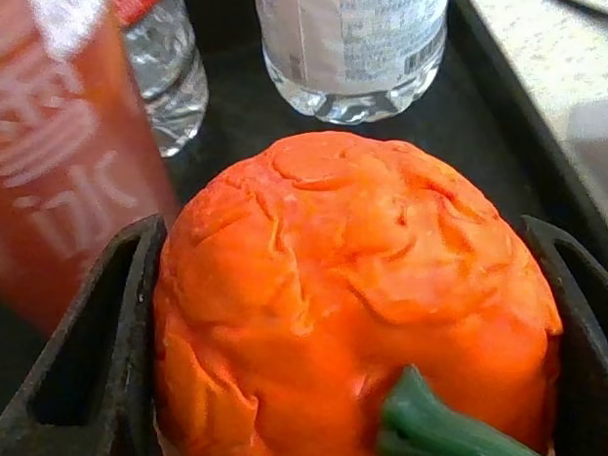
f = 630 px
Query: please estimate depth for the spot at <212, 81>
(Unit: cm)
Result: The depth is 27.9 cm.
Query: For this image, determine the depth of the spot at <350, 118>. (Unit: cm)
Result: Approximately 25.0 cm.
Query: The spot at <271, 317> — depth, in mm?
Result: Its depth is about 84 mm.
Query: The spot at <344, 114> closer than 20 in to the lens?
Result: yes
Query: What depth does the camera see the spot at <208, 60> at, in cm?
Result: I'd estimate 28.7 cm.
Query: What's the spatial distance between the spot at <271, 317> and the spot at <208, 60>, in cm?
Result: It's about 22.4 cm.
